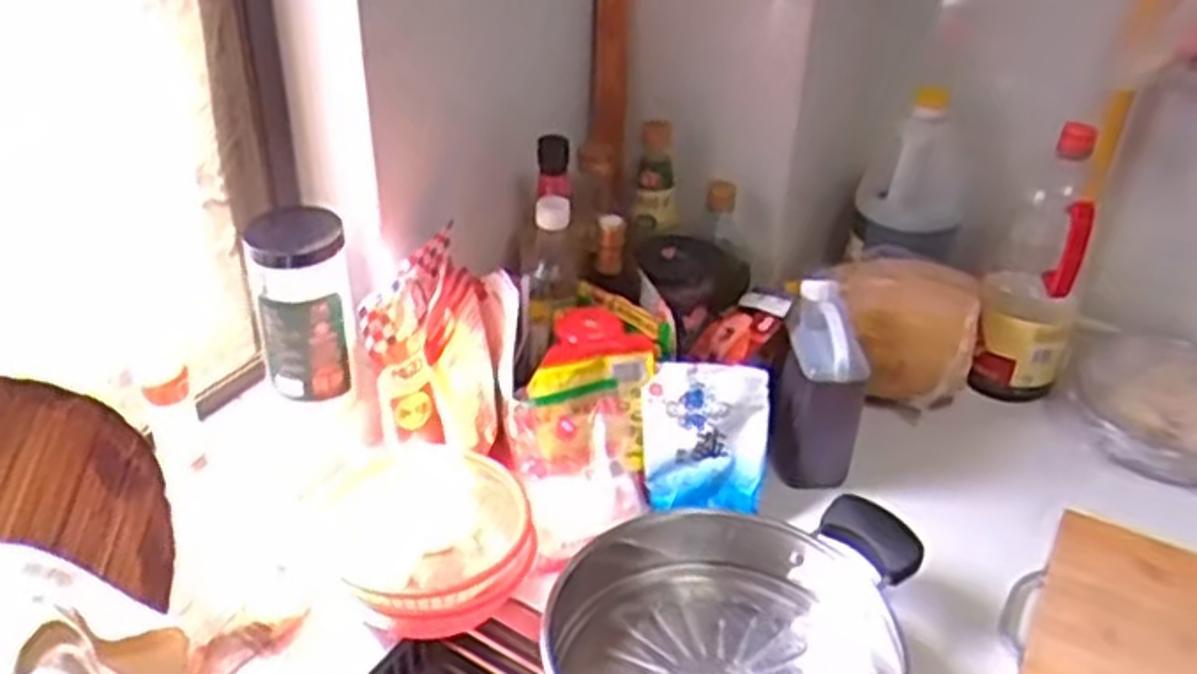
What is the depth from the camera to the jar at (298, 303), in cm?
92.0
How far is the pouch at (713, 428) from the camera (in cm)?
95.8
